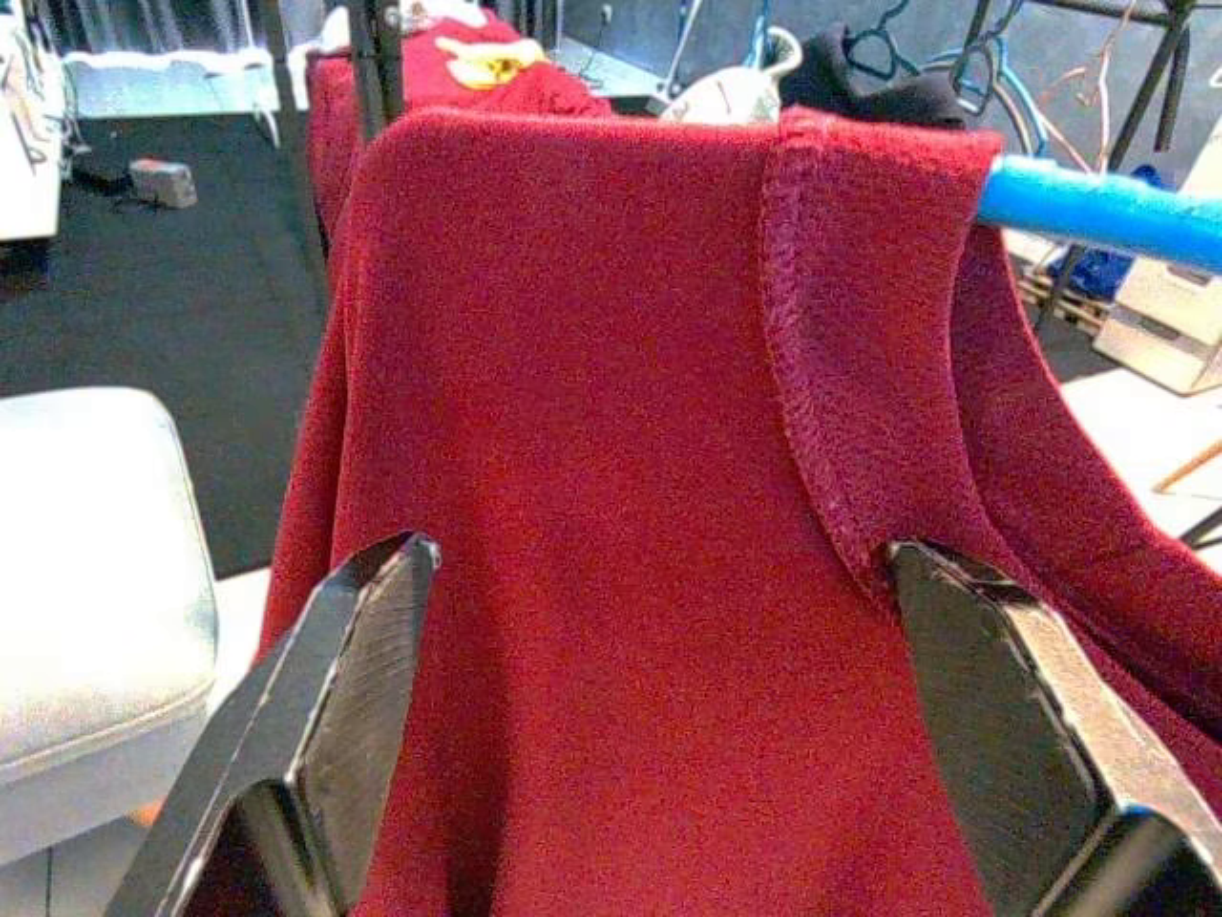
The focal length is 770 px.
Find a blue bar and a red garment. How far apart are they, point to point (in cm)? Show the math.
Blue bar: at (1100, 211), depth: about 8.7 cm
Red garment: at (659, 367), depth: about 10.6 cm
Offset across the image: about 5.2 cm
Depth offset = 10.6 - 8.7 = 1.9 cm
Distance = sqrt(offset across the image^2 + depth offset^2) = sqrt(5.2^2 + 1.9^2) = 5.5 cm
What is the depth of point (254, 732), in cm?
6.8
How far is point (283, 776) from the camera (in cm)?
6.4
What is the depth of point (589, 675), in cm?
12.9
